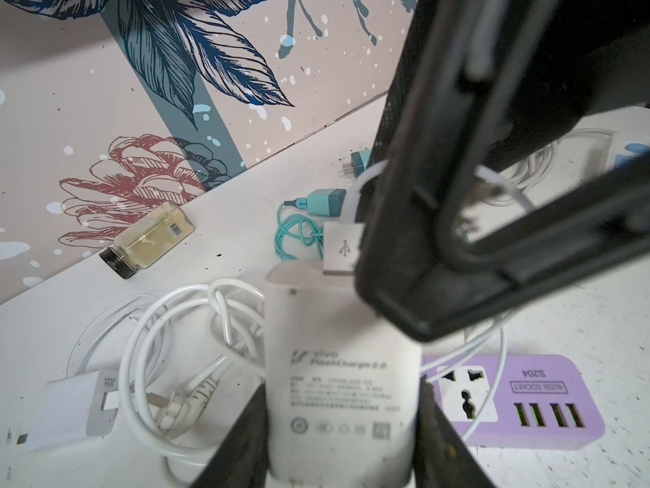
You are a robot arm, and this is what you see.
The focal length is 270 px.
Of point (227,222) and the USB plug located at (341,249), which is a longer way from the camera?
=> Point (227,222)
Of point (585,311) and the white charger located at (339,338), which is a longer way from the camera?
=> Point (585,311)
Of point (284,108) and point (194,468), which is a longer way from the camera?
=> Point (284,108)
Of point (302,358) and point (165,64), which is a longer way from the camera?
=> Point (165,64)
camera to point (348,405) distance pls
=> 0.076 m
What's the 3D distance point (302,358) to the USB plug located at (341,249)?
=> 0.029 m
